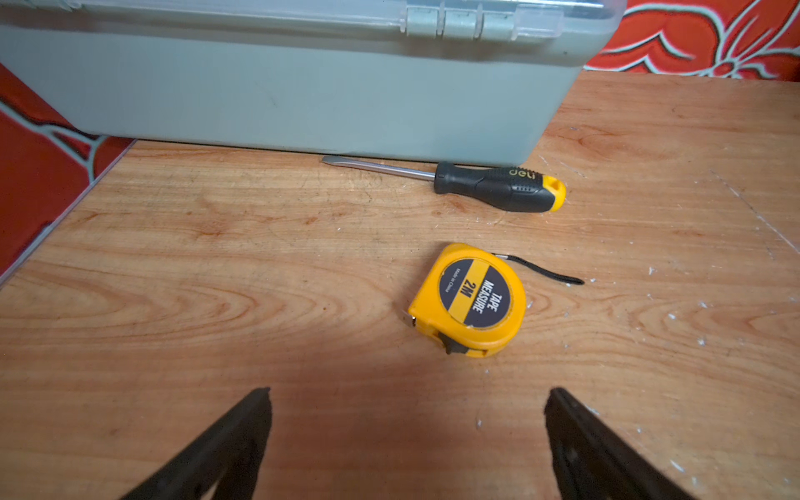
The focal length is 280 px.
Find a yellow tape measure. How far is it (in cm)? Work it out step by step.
Position in the image: (468, 306)
Opposite edges: (445, 348), (499, 258)
Apparent size = √((499 - 445)² + (348 - 258)²) = 105 px
True size ≈ 6.1 cm
Depth = focal length × true size / apparent size = 280 × 6.1 / 105 = 16.3 cm
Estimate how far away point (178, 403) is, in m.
0.141
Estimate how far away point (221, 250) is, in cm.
19.4
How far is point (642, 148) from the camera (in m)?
0.281
